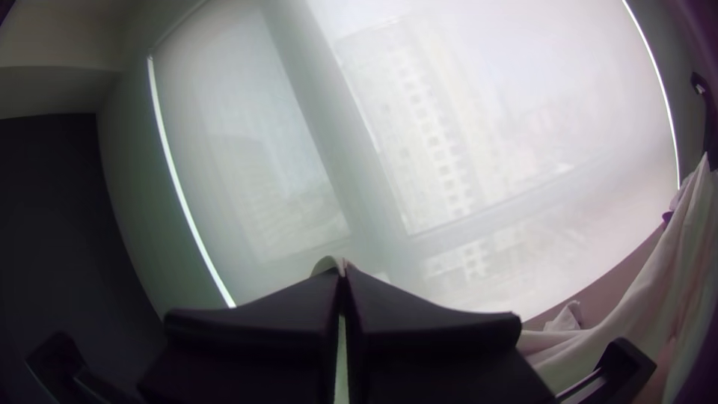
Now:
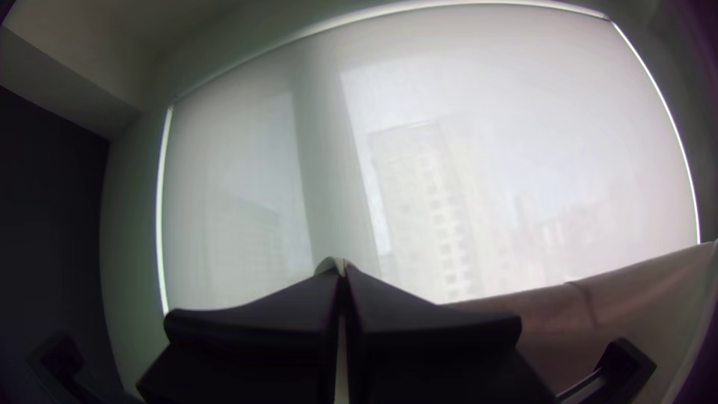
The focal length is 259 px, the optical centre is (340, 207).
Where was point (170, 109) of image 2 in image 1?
[150, 59]
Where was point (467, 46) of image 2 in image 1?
out of view
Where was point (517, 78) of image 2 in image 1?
out of view
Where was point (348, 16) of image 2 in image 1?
out of view
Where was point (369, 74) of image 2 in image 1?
out of view
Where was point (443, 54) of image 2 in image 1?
out of view
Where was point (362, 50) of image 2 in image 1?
out of view
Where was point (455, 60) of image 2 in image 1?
out of view
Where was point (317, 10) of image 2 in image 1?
out of view
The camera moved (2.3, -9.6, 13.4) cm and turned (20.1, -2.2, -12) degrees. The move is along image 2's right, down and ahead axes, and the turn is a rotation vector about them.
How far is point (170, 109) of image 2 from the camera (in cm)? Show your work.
Match in image 1: (150, 59)
Lens distortion: too large to triangulate
Estimated depth ≈ 76.0 cm
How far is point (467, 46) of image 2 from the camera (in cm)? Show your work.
Match in image 1: out of view, so can't triangulate
Estimated depth ≈ 53.0 cm
